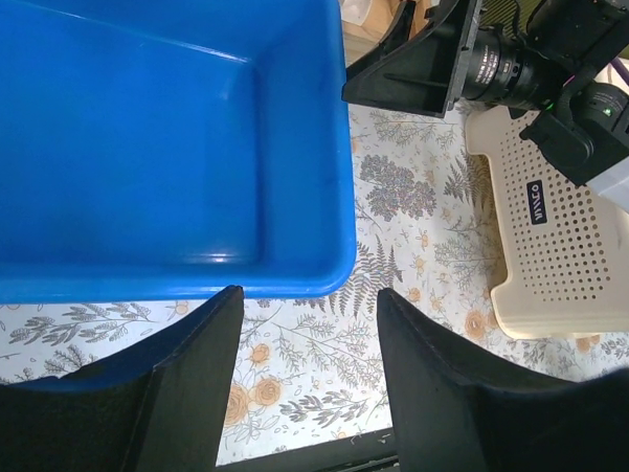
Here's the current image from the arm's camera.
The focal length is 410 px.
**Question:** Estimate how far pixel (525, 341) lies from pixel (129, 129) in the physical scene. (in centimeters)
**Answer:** 61.0 cm

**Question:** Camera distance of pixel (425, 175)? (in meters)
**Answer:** 0.578 m

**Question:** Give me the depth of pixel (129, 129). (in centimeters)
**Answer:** 40.0 cm

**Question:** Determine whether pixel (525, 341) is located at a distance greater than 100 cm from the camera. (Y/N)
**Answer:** N

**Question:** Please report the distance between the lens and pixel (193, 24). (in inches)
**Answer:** 16.6 in

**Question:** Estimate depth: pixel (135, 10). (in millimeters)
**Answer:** 398 mm

